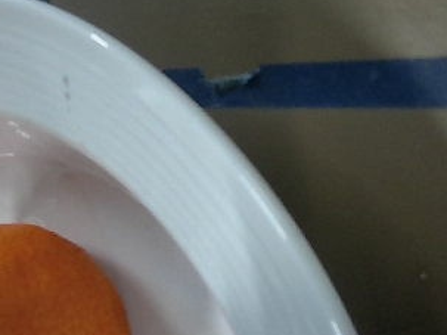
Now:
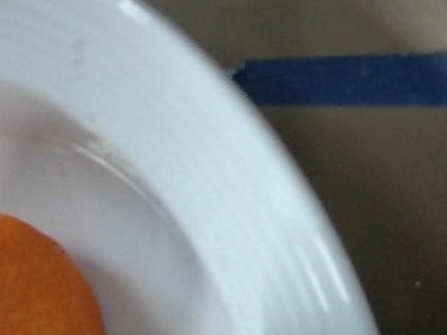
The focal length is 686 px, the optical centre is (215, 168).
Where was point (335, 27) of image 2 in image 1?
[345, 34]
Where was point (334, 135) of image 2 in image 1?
[343, 136]
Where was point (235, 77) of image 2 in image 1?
[249, 83]
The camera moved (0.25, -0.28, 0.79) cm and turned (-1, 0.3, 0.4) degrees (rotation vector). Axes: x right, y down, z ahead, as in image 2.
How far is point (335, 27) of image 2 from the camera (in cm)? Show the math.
Same point in image 1: (345, 34)
Lens distortion: small
Corrected for the turn = (345, 34) rotated by (1, -0.3, -0.4) degrees = (341, 21)
Parallax in x = 341 - 335 = 6 px, too small to triangulate
Estimated depth: about 13.2 cm
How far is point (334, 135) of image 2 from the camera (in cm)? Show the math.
Same point in image 1: (343, 136)
Lens distortion: small
Corrected for the turn = (343, 136) rotated by (1, -0.3, -0.4) degrees = (339, 123)
Parallax in y = 123 - 135 = -12 px
Pixels from centre = 123 - 168 = -45 px
Depth = (focal length * move down - pixels from centre * move ahead) / parallax = (686 * (-0.28) - (-45) * 0.79) / (-12) = (-192.08 - (-35.55)) / (-12) = -156.53 / (-12) = 13.0 cm
